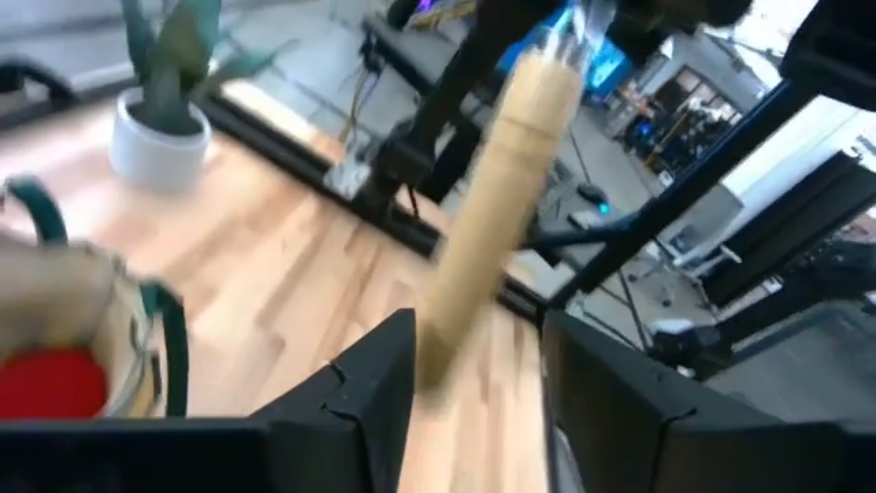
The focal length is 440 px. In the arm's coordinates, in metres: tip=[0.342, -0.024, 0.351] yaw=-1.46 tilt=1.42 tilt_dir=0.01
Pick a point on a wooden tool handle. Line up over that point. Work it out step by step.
Wooden tool handle: at (507, 204)
Spot straight below the gripper: (482, 328)
Gap right in the image: about -0.011 m, ignoring height (the point only appears right of the landing spot because of the viewpoint)
Gap up in the image: about 0.013 m
Image right, in the arm's axes = (cos(yaw), sin(yaw)) = (cos(-1.46), sin(-1.46)) = (0.111, -0.994)
Image up, in the arm's axes = (-sin(yaw), cos(yaw)) = (0.994, 0.111)
Move = gap right * image right + gap up * image up = -0.011 * (0.111, -0.994) + 0.013 * (0.994, 0.111) = (0.012, 0.012) m
New position = tip + move = (0.342, -0.024) + (0.012, 0.012) = (0.354, -0.012) m
Length of the move = sqrt(0.012^2 + 0.012^2) = 0.017 m
Already lined up (within 0.02 m)? 0.017 < 0.02, so yes
